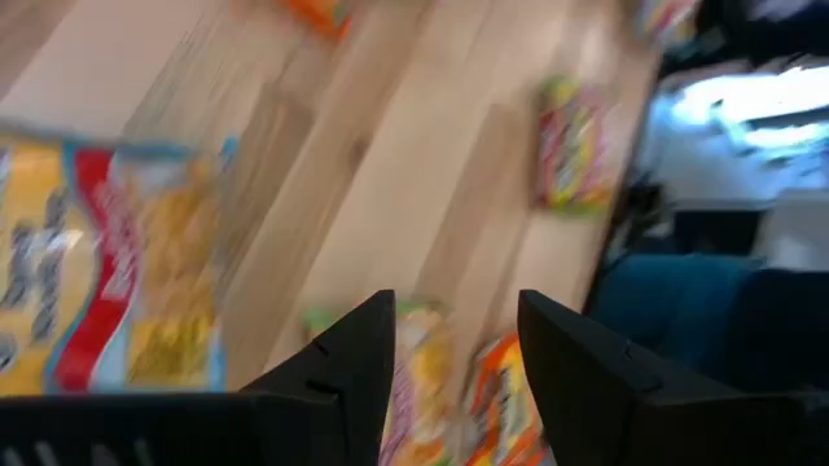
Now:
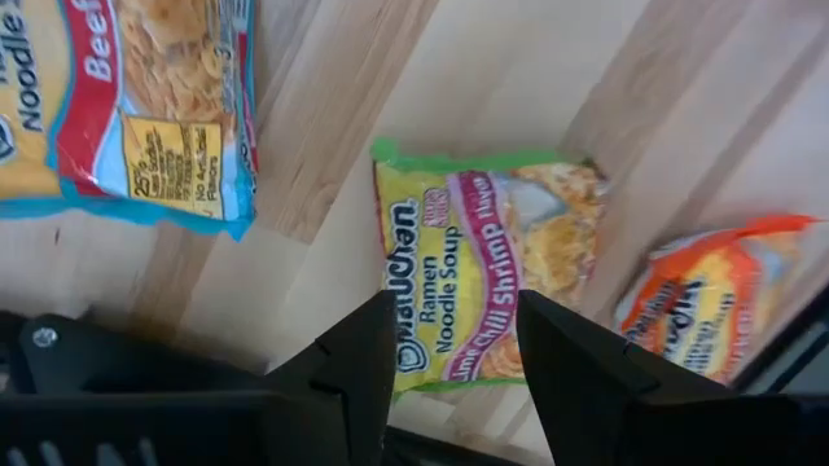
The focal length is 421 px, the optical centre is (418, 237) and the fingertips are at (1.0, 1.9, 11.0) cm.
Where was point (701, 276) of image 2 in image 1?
[507, 364]
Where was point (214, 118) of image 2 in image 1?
[205, 311]
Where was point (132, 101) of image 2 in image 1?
[142, 311]
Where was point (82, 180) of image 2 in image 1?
[78, 379]
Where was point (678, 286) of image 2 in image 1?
[495, 375]
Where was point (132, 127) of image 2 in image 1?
[137, 330]
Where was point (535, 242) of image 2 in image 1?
[417, 361]
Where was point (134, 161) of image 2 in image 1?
[134, 355]
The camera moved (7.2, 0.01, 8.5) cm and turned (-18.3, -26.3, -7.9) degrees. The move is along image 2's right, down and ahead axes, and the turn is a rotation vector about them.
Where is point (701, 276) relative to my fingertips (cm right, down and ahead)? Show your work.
Match in image 1: (507, 364)
Lens distortion: small, but the point shifts too little to triangulate reliably
Depth ~ 21.3 cm
Right of the camera ~ 14.5 cm
Down from the camera ~ 2.0 cm
Offset = (right, down, depth) - fingertips = (14.5, 2.0, 21.3) - (1.0, 1.9, 11.0) = (13.5, 0.1, 10.3) cm
Between the fingers? no
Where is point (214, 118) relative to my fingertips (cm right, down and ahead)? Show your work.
Match in image 1: (205, 311)
Lens distortion: small
Corrected for the turn = (205, 311) rotated by (18.3, 26.3, 7.9) degrees = (416, 159)
Disparity in x = 416 - 214 = 202 px
Pixels from centre = 416 - 418 = -2 px
Depth = (focal length * move right - pixels from centre * move ahead) / disparity = (421 * 7.2 - (-2) * 8.5) / 202 = (3031.2 - (-17)) / 202 = 3048.2 / 202 = 15.1 cm
Right of the camera = (x - centre x) * depth / focal length = (214 - 418) * 15.1 / 421 = -7.3 cm
Down from the camera = (y - centre y) * depth / focal length = (118 - 237) * 15.1 / 421 = -4.3 cm
Offset = (right, down, depth) - fingertips = (-7.3, -4.3, 15.1) - (1.0, 1.9, 11.0) = (-8.3, -6.2, 4.1) cm
Between the fingers? no
